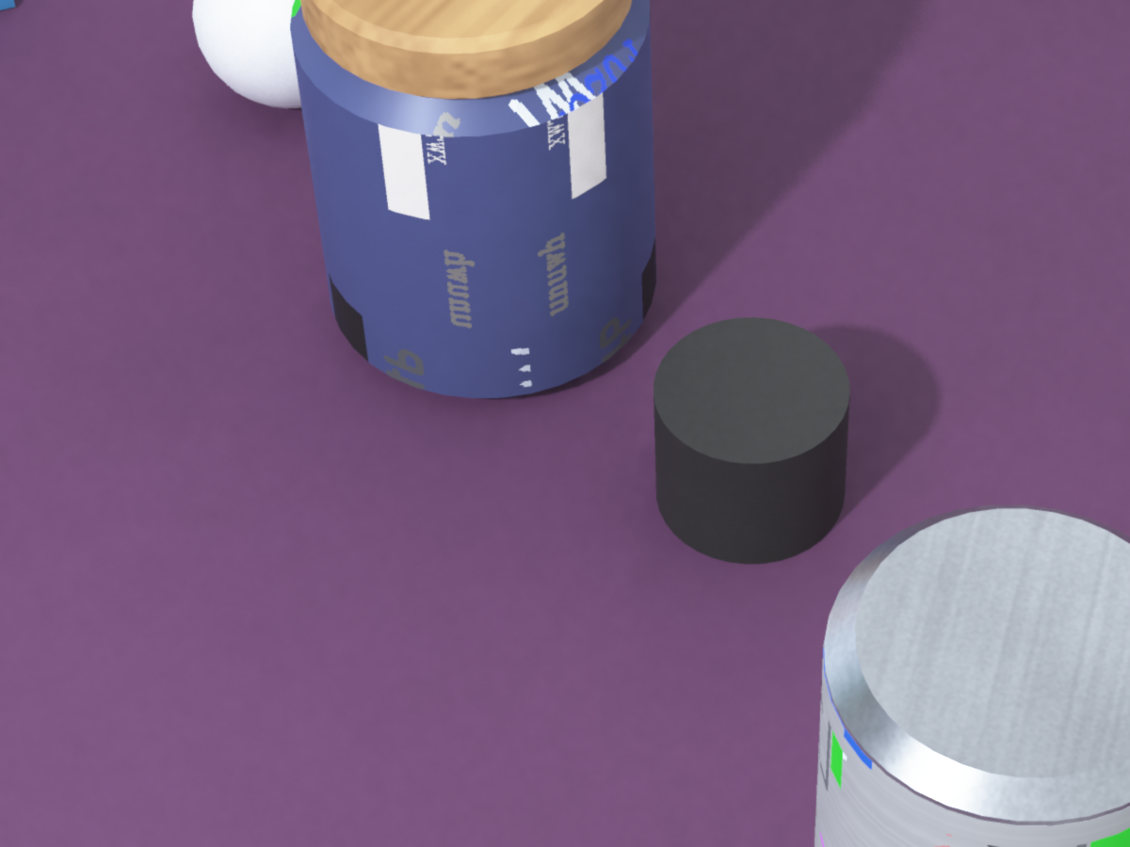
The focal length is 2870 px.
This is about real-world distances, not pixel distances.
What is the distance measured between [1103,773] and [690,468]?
188 mm

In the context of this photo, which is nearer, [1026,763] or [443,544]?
[1026,763]

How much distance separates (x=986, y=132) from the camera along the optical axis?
2.107 feet

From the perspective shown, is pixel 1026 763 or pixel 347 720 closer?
pixel 1026 763

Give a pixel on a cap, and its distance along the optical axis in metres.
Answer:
[750,439], 0.545 metres

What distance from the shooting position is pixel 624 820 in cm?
52.6

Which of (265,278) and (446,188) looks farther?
(265,278)

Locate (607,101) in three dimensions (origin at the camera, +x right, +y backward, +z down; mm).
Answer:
(8, -542, -61)

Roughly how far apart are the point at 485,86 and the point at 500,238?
1.46 inches

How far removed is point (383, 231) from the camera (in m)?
0.559

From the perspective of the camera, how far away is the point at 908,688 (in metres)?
0.379

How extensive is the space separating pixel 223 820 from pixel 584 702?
7.1 cm

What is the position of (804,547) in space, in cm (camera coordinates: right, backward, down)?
(4.7, -56.4, 2.4)

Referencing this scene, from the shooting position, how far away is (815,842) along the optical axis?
0.421m

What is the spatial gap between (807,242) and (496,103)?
0.369ft

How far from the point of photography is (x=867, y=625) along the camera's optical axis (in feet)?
1.268

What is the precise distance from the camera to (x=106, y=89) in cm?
66.4

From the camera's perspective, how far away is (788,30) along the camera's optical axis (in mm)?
667
